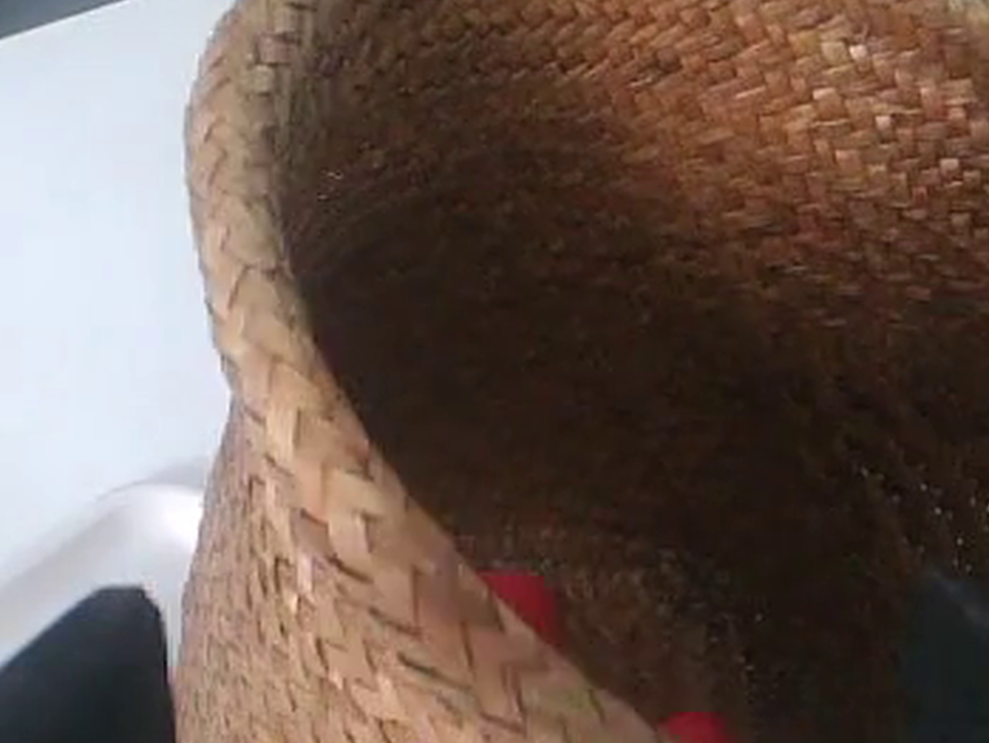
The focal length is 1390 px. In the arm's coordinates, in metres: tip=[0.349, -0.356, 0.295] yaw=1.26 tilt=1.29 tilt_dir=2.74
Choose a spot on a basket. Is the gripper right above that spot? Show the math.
Basket: pixel (639, 273)
Where the gripper would land: below the image
Error right in the image: about 0.073 m
Error up in the image: about 0.243 m
Image right, in the arm's axes = (cos(yaw), sin(yaw)) = (cos(1.26), sin(1.26)) = (0.306, 0.952)
Image up, in the arm's axes = (-sin(yaw), cos(yaw)) = (-0.952, 0.306)
Move = error right * image right + error up * image up = 0.073 * (0.306, 0.952) + 0.243 * (-0.952, 0.306) = (-0.209, 0.144) m
Target = tip + move = (0.349, -0.356) + (-0.209, 0.144) = (0.140, -0.212) m
Distance to move = sqrt((-0.209)^2 + 0.144^2) = 0.254 m
Lined up (within 0.02 m)? 0.254 >= 0.02, so no
